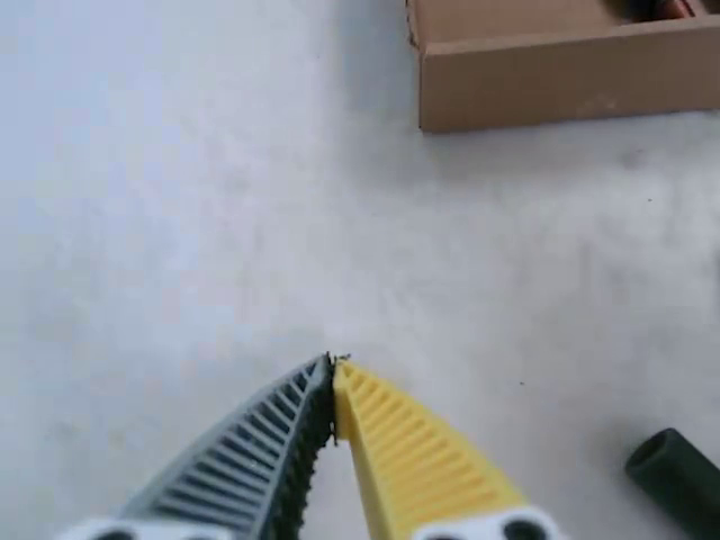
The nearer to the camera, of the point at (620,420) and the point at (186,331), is the point at (620,420).
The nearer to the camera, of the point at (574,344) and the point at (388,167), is the point at (574,344).
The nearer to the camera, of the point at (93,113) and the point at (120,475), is the point at (120,475).
